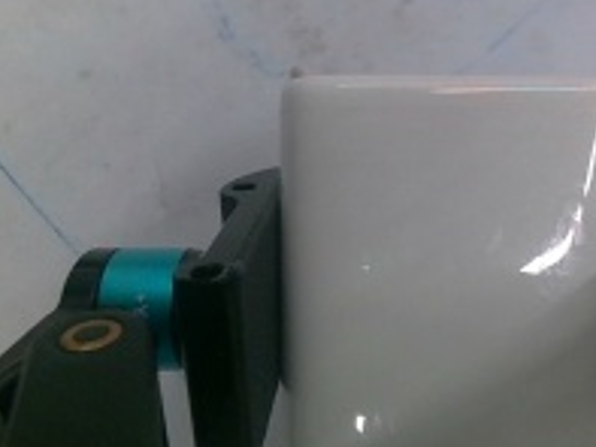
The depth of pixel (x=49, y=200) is 14.3 cm.
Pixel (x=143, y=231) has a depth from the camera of 13.9 cm.
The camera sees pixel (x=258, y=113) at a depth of 13.6 cm.
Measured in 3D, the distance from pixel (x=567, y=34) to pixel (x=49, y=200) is 11.1 cm.
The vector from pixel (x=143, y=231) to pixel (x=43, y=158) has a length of 2.6 cm.
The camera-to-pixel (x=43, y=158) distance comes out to 14.3 cm.
